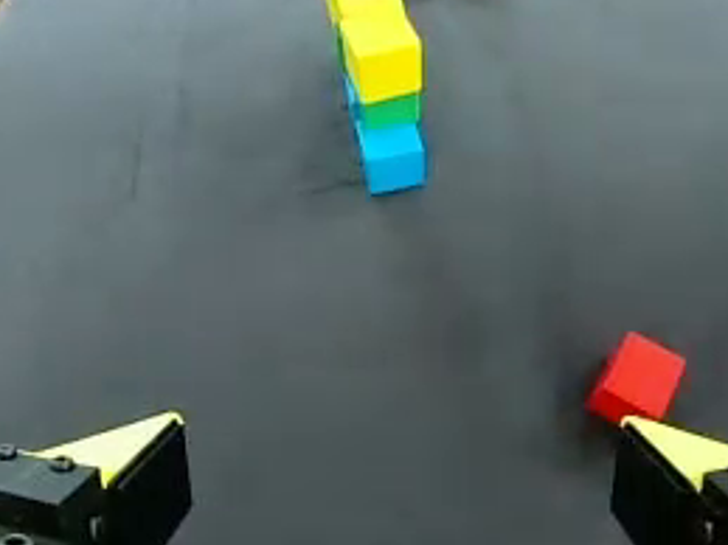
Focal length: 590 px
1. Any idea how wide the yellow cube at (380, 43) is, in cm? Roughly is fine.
From the image, the width of the yellow cube at (380, 43) is estimated at 3cm.
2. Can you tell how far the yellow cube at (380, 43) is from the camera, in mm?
Seen from the camera, the yellow cube at (380, 43) lies at a depth of 260mm.
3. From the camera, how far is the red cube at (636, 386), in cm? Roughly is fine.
The red cube at (636, 386) sits 23cm from the camera.
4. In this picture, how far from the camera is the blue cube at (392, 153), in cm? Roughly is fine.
The blue cube at (392, 153) appears at a camera distance of 30cm.
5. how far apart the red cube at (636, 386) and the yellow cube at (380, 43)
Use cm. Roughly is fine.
The Euclidean distance from the red cube at (636, 386) to the yellow cube at (380, 43) measures 19cm.
